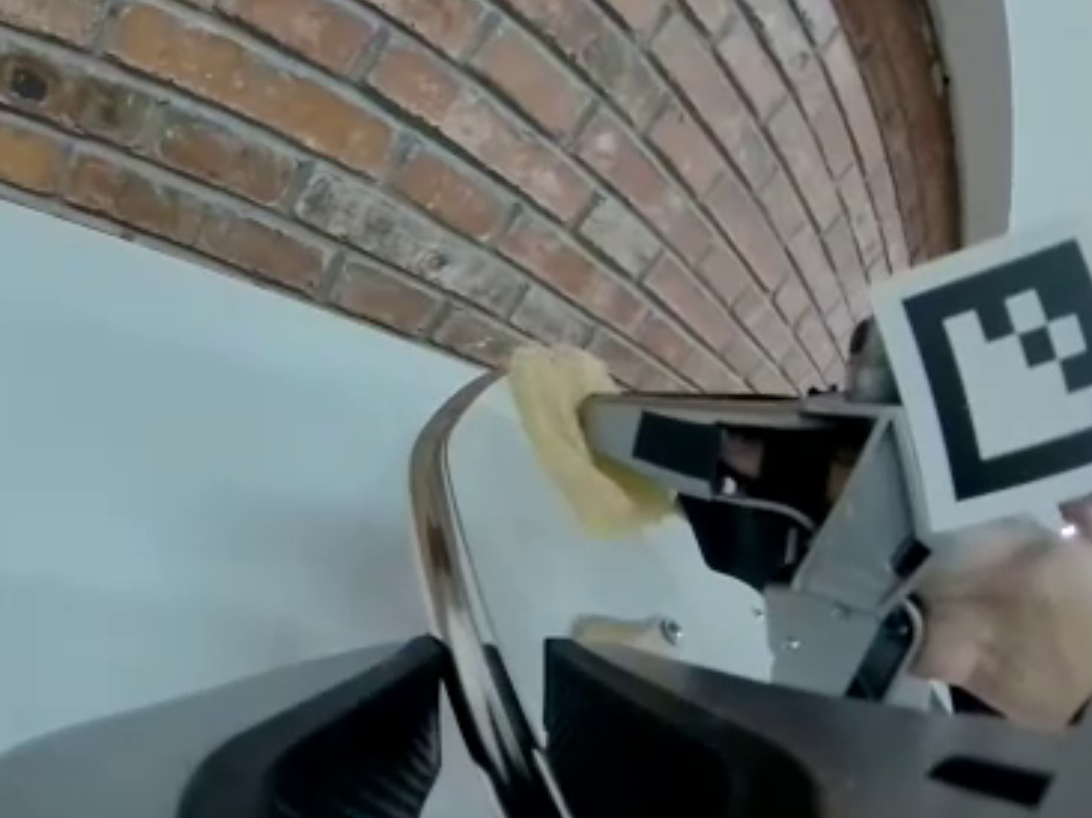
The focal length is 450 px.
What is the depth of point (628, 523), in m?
0.19
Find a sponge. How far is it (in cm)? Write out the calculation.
Position in the image: (565, 443)
Endpoints: (538, 348), (632, 531)
Apparent span = sqrt((632 - 538)^2 + (531 - 348)^2) = 206 px
Physical span: about 9.3 cm
Distance = focal length * physical span / apparent span = 450 * 9.3 / 206 = 20.3 cm
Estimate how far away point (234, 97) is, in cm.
26.7
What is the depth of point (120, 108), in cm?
23.9
